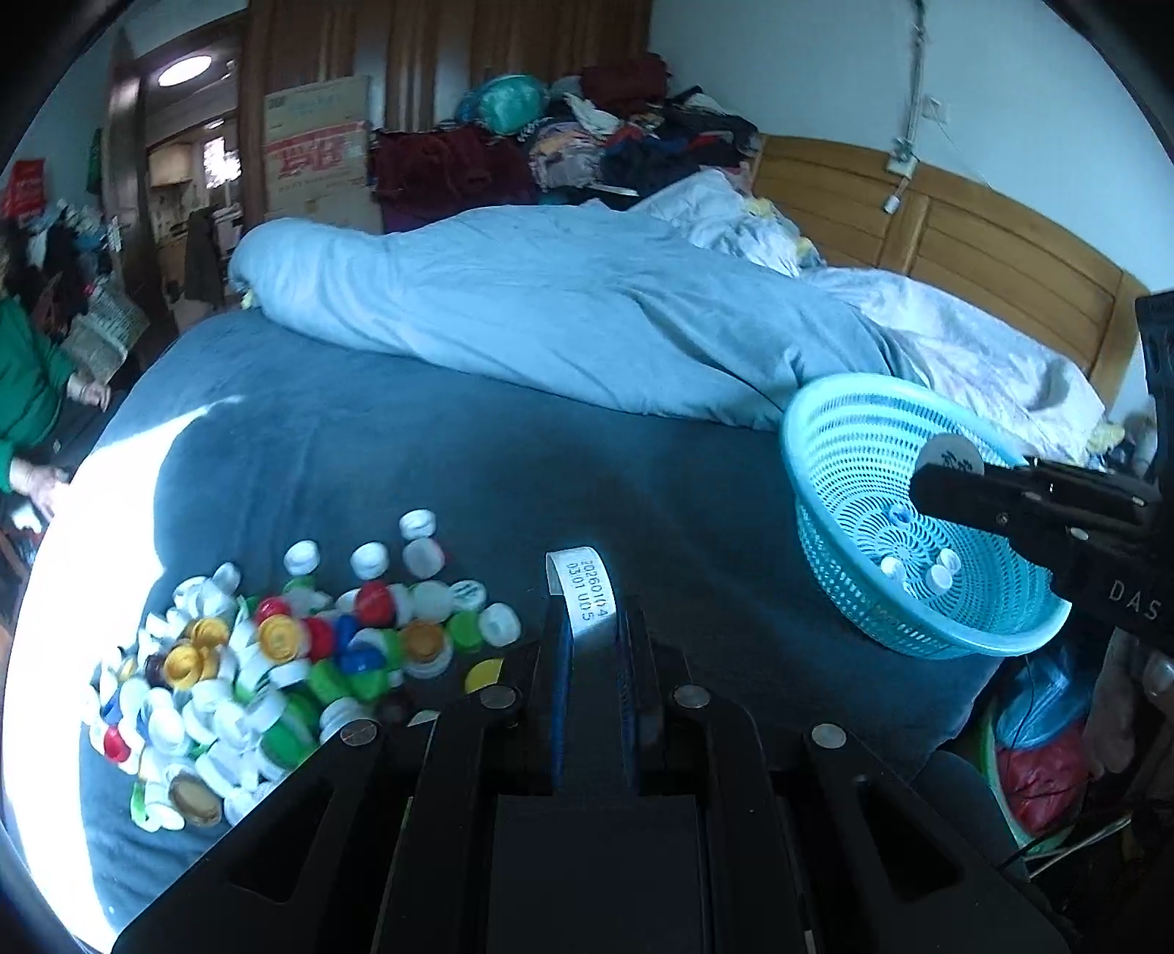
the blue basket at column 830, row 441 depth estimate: 44.8 centimetres
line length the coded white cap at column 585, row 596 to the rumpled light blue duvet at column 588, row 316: 62.3 centimetres
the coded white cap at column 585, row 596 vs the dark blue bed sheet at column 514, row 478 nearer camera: The coded white cap
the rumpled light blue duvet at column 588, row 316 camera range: 66.0 centimetres
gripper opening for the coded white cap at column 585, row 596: 1.4 centimetres
